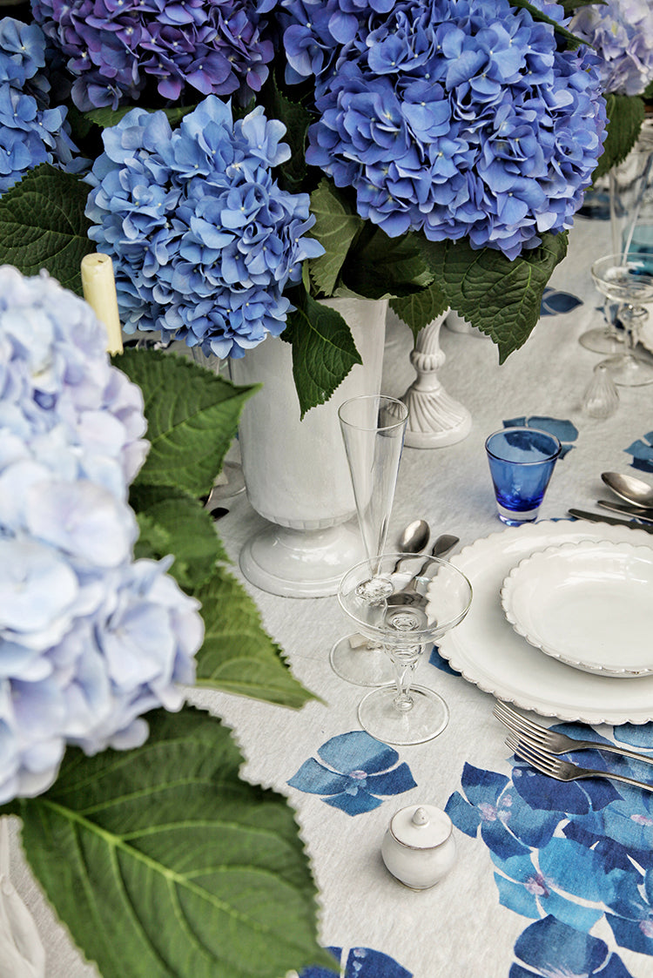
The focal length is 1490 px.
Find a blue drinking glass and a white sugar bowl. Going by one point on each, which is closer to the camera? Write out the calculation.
Blue drinking glass: at (520, 470), depth ~ 122.2 cm
White sugar bowl: at (420, 846), depth ~ 92.5 cm
Compare the depths: 92.5 < 122.2
Closer to the camera: white sugar bowl
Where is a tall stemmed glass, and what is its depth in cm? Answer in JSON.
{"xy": [373, 511], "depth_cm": 110.9}
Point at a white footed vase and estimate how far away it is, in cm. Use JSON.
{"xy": [304, 462], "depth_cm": 115.3}
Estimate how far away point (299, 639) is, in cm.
113.8
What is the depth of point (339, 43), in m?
0.993
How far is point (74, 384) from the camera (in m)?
0.650
